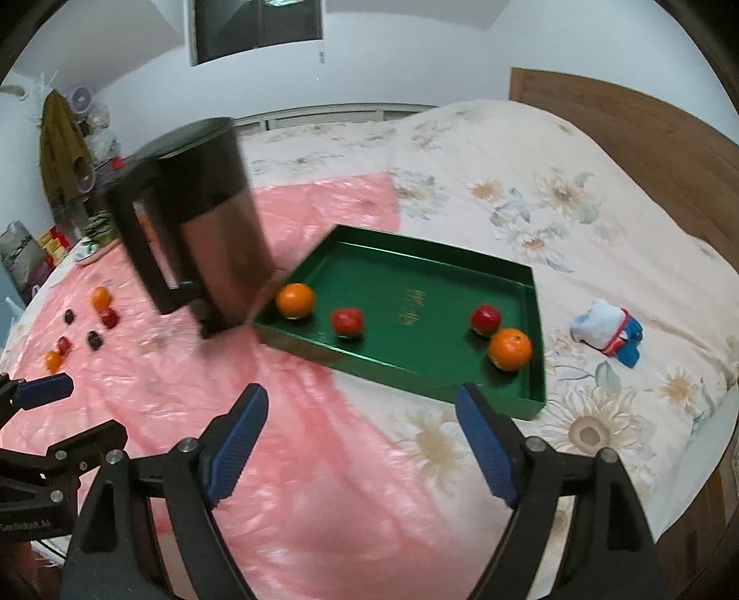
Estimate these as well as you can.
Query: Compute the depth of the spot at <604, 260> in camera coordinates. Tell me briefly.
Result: Roughly 369 millimetres from the viewpoint.
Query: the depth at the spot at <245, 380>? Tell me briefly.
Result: Estimated at 255 millimetres.
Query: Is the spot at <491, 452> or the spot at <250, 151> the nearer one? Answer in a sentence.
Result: That would be the spot at <491, 452>.
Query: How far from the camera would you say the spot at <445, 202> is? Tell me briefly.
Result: Roughly 539 millimetres.
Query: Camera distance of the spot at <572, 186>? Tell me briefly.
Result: Roughly 471 millimetres from the viewpoint.
